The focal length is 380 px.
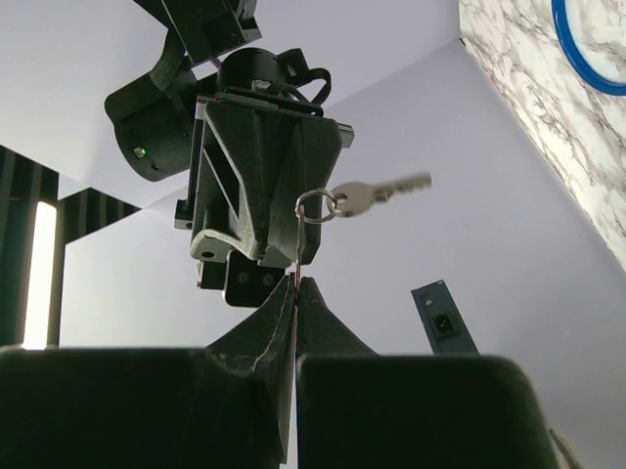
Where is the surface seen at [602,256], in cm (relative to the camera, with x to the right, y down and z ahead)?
(48.6, 2.9, 64.3)

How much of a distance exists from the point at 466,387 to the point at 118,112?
0.293 meters

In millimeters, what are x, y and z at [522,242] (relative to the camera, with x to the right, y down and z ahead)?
(381, 7, 700)

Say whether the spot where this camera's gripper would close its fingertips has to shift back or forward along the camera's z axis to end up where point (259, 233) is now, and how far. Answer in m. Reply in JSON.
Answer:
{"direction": "back", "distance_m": 0.022}

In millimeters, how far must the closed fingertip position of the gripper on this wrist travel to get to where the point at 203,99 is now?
105

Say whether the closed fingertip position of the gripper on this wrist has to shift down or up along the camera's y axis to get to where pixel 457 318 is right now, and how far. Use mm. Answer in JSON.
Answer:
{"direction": "down", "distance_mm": 71}

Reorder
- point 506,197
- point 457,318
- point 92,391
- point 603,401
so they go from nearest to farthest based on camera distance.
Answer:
point 92,391
point 457,318
point 603,401
point 506,197

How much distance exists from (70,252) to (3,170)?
144.4cm

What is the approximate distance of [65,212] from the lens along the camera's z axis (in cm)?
240.6

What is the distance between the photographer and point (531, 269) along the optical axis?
681 mm

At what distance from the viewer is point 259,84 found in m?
0.237

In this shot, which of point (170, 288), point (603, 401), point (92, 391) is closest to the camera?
point (92, 391)

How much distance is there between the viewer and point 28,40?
2.028 ft

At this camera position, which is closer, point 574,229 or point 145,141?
point 145,141

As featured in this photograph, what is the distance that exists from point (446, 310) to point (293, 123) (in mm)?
342

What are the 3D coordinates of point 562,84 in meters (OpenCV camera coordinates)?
(0.353, -0.221, 0.541)

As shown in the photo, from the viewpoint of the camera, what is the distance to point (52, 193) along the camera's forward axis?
2.338 metres

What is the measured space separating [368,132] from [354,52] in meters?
0.176

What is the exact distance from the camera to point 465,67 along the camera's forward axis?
2.825ft

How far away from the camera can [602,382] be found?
58.9 centimetres

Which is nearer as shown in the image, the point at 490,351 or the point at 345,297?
the point at 490,351

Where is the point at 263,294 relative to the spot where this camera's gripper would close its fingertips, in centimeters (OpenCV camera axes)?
(-3.1, 2.1, 12.6)

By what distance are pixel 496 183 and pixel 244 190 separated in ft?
2.396

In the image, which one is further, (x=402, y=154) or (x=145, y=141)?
(x=402, y=154)

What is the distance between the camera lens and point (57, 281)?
2.127m

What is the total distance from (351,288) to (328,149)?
634mm

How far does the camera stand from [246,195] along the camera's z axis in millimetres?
138
